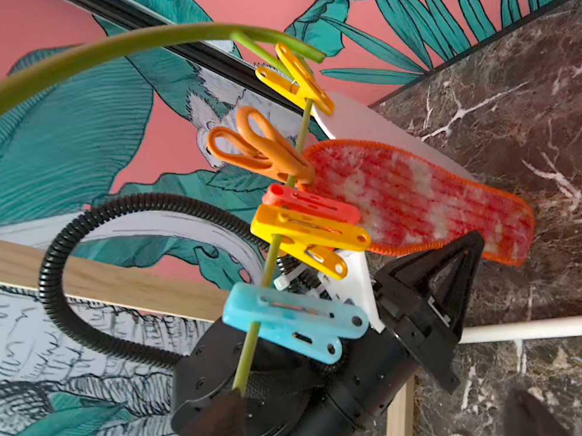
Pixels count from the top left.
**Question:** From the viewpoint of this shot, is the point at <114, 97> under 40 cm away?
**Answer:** no

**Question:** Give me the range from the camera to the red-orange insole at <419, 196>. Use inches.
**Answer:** 10.5 in

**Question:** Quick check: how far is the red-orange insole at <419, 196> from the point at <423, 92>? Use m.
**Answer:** 0.357 m

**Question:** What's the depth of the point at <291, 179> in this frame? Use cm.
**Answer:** 21.9 cm

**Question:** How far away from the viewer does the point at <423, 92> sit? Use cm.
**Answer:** 56.2 cm

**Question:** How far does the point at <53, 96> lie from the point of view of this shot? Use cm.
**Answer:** 68.0 cm

